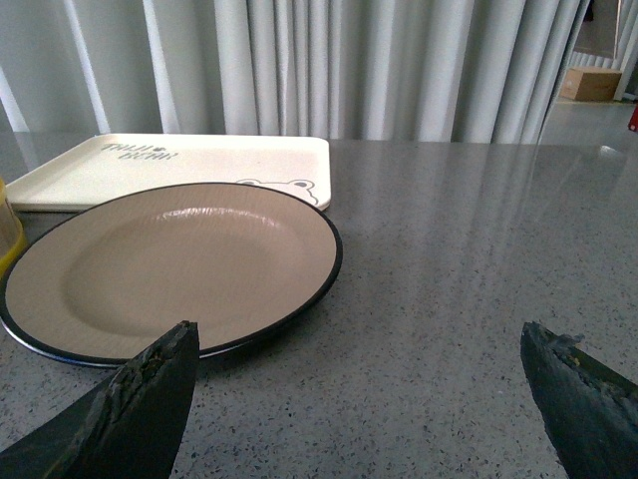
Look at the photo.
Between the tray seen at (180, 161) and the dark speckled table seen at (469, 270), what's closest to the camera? The dark speckled table.
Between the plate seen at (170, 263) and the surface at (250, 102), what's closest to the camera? The plate seen at (170, 263).
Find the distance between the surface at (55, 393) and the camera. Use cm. About 23.2 centimetres.
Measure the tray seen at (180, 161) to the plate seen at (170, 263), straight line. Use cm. About 32.0 centimetres.
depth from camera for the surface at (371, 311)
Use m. About 0.301 metres.
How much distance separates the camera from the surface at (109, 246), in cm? About 31.2 centimetres.
